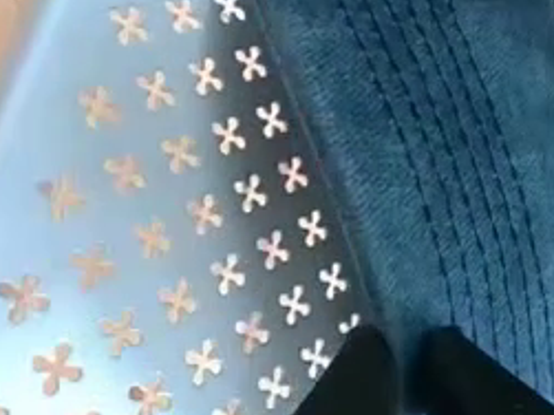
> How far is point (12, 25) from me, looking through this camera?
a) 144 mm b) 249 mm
b
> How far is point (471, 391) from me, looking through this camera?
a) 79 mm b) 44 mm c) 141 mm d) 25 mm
a
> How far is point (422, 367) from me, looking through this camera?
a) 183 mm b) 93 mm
b
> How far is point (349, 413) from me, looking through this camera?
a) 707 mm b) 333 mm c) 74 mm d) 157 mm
c
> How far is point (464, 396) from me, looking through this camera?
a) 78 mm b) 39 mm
a
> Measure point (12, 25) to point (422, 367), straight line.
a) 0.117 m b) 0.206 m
b
